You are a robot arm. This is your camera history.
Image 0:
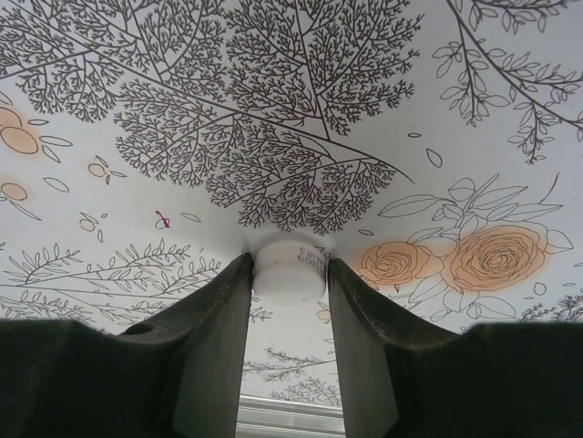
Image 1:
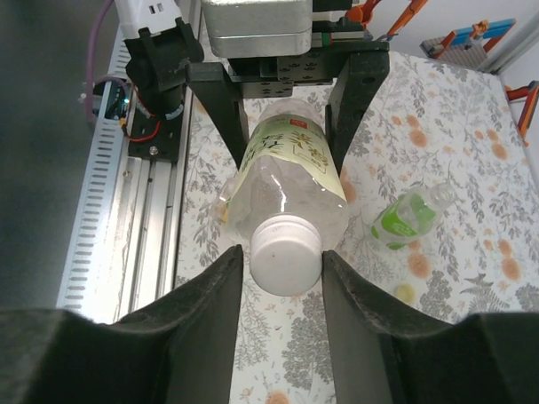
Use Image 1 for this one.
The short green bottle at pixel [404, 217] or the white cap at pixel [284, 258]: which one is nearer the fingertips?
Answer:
the white cap
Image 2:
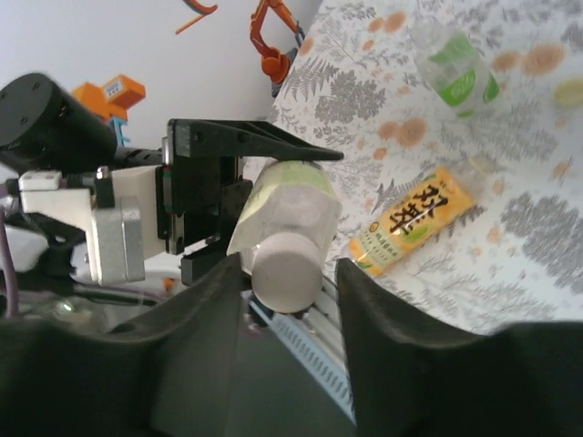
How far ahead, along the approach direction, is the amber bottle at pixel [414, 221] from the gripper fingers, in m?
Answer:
about 0.190 m
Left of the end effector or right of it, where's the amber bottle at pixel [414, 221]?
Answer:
right
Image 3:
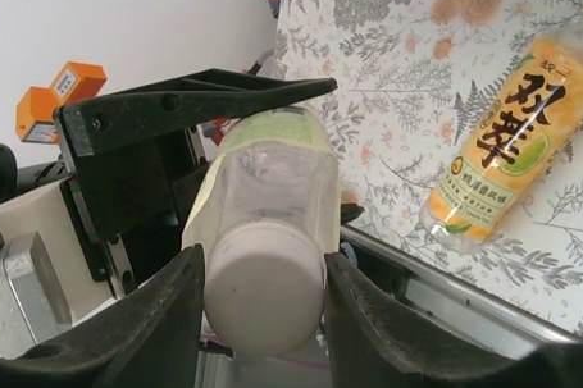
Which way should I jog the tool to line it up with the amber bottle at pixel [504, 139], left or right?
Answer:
right
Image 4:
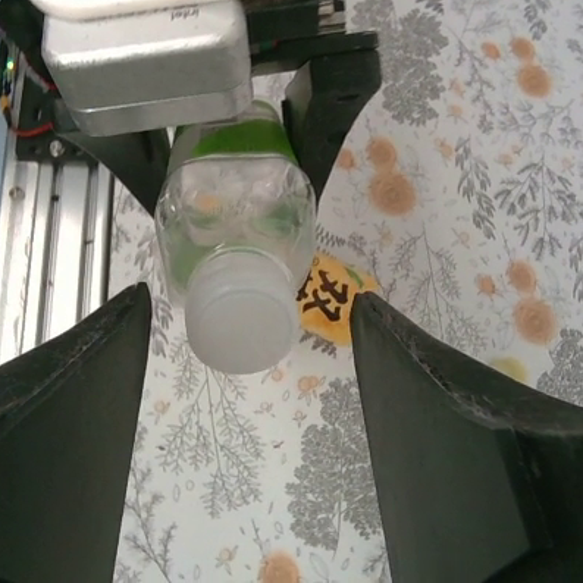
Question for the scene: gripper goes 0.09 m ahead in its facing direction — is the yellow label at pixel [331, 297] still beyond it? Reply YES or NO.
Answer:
YES
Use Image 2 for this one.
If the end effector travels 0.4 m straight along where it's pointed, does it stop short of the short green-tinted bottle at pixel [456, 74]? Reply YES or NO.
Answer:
NO
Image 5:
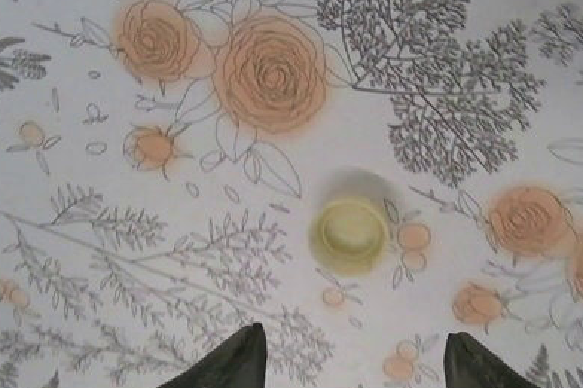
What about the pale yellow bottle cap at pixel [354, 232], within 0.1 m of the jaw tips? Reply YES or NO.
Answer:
YES
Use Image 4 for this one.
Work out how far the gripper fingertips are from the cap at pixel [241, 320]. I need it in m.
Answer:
about 0.005 m
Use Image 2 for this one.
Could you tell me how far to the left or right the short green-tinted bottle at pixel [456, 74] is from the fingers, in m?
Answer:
right 0.177 m
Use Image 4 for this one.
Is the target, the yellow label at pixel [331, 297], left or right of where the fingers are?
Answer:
right
